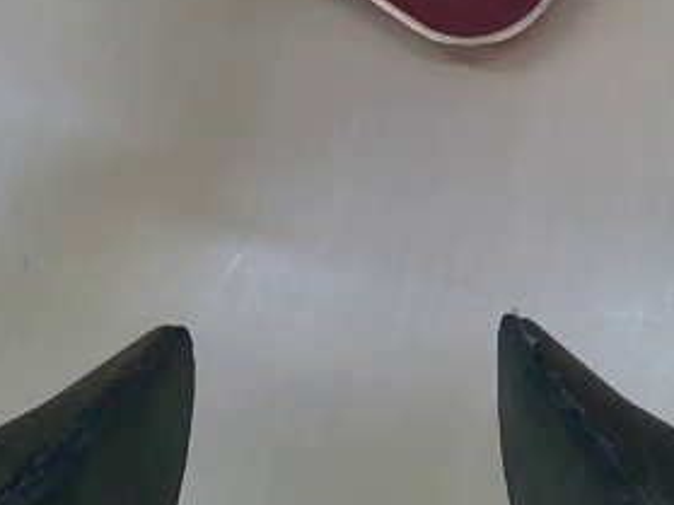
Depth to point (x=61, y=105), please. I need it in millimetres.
349
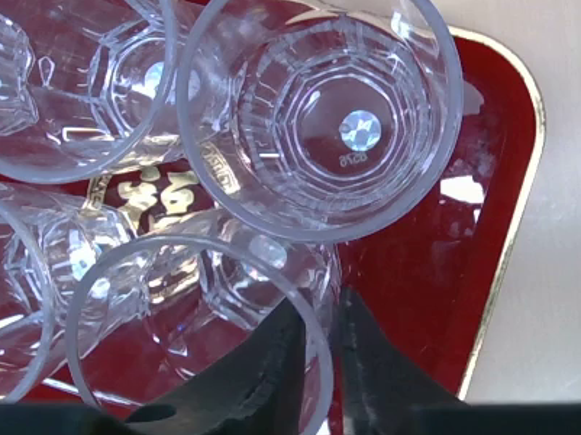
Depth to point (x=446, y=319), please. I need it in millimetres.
191
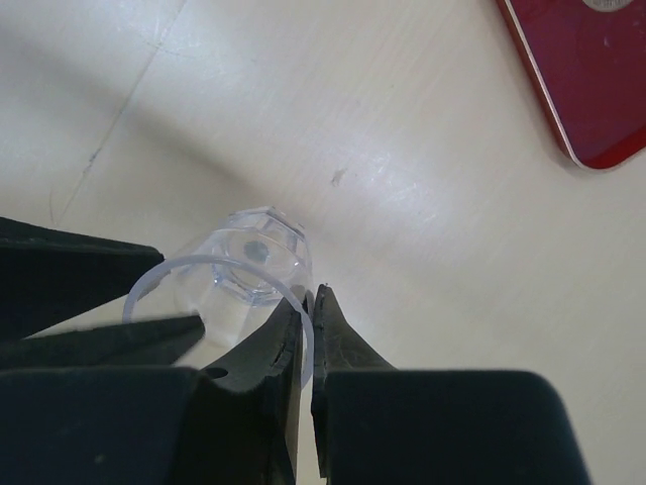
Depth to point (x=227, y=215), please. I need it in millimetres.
276
